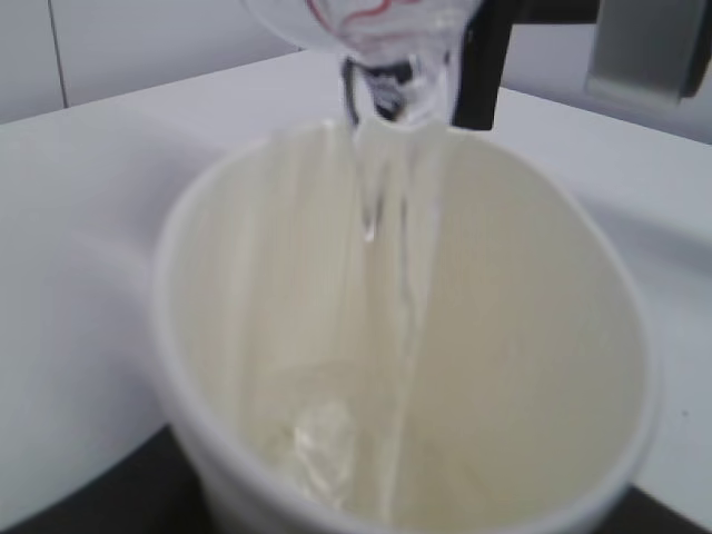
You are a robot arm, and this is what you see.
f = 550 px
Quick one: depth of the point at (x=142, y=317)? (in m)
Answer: Depth: 0.226 m.
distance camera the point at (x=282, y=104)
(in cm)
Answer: Its depth is about 46.8 cm.
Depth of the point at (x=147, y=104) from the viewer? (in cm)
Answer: 42.8 cm or so.
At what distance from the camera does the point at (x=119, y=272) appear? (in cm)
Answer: The camera is 24.9 cm from the point at (x=119, y=272).
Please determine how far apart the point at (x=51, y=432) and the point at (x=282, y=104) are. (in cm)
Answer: roughly 34.5 cm
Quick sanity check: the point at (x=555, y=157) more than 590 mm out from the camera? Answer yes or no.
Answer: No
